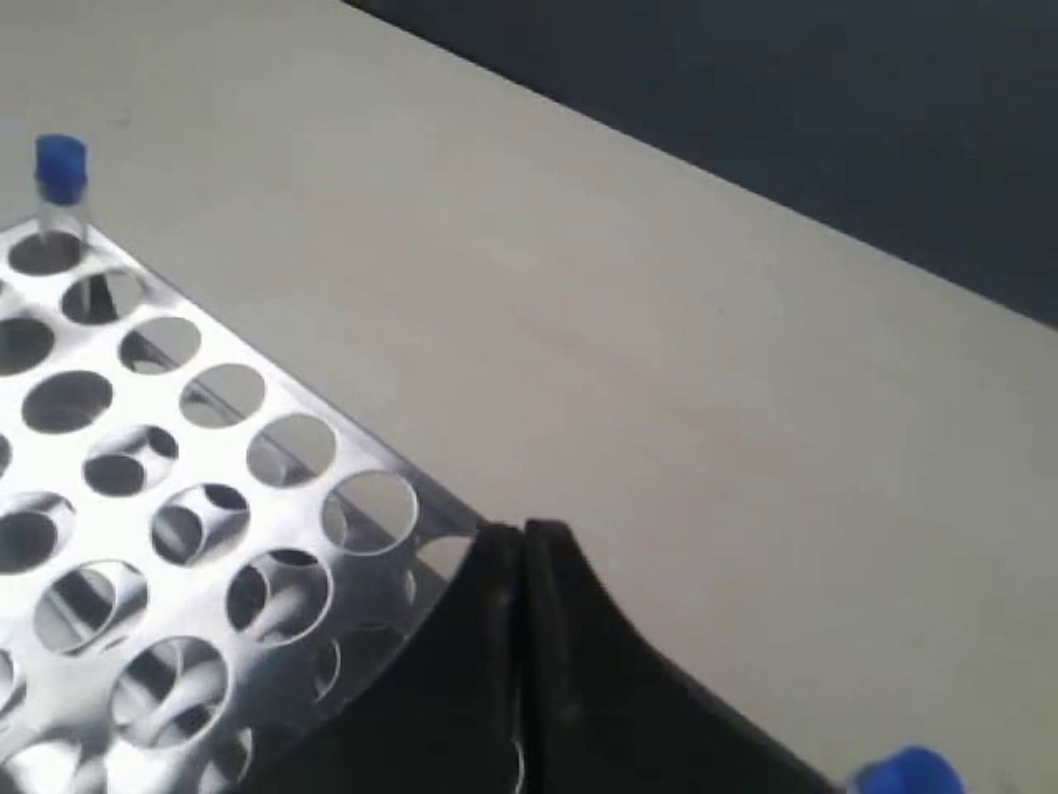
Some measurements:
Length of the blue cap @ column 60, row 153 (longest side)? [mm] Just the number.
18
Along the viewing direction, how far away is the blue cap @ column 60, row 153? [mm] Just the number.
216
